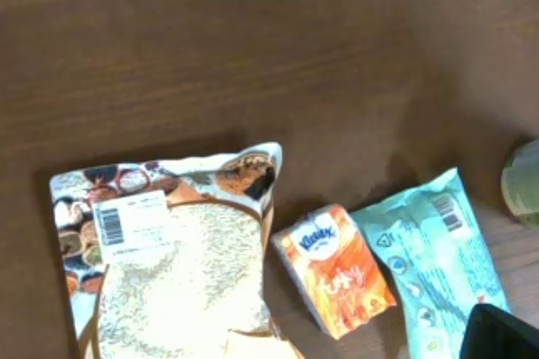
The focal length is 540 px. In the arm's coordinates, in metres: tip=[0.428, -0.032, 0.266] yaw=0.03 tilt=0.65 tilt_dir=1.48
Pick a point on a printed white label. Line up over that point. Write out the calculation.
Printed white label: pixel (132, 219)
Going straight down, the gripper lands at: (158, 275)
Error right in the picture ≈ -0.017 m
Error up in the picture ≈ 0.036 m
Picture right, in the arm's axes = (cos(yaw), sin(yaw)) = (cos(0.03), sin(0.03)) = (1.000, 0.030)
Picture up, in the arm's axes = (-sin(yaw), cos(yaw)) = (-0.030, 1.000)
Move = error right · picture right + error up · picture up = -0.017 · (1.000, 0.030) + 0.036 · (-0.030, 1.000) = (-0.018, 0.035) m
Target = tip + move = (0.428, -0.032) + (-0.018, 0.035) = (0.410, 0.003) m
Distance to move = √((-0.018)² + 0.035²) = 0.039 m
Lined up before the move (within 0.02 m)? 0.039 ≥ 0.02, so no
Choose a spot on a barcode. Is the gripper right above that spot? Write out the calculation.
Barcode: pixel (443, 202)
Going straight down, the gripper lands at: (158, 275)
Error right in the picture ≈ 0.189 m
Error up in the picture ≈ 0.049 m
Picture right, in the arm's axes = (cos(yaw), sin(yaw)) = (cos(0.03), sin(0.03)) = (1.000, 0.030)
Picture up, in the arm's axes = (-sin(yaw), cos(yaw)) = (-0.030, 1.000)
Move = error right · picture right + error up · picture up = 0.189 · (1.000, 0.030) + 0.049 · (-0.030, 1.000) = (0.188, 0.055) m
Target = tip + move = (0.428, -0.032) + (0.188, 0.055) = (0.616, 0.023) m
Distance to move = √(0.188² + 0.055²) = 0.196 m
Lined up (within 0.02 m)? 0.196 ≥ 0.02, so no
